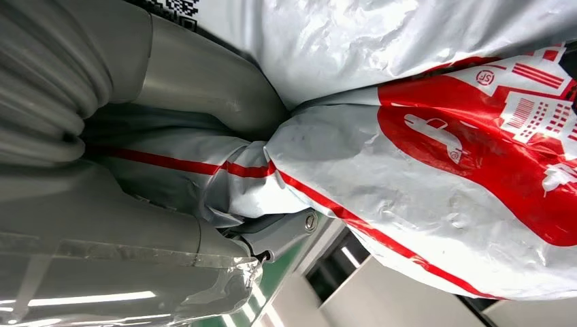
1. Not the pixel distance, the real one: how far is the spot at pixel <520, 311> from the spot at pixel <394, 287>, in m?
1.04m
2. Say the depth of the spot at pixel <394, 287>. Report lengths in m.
3.00m
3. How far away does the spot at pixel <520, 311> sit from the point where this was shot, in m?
2.51m
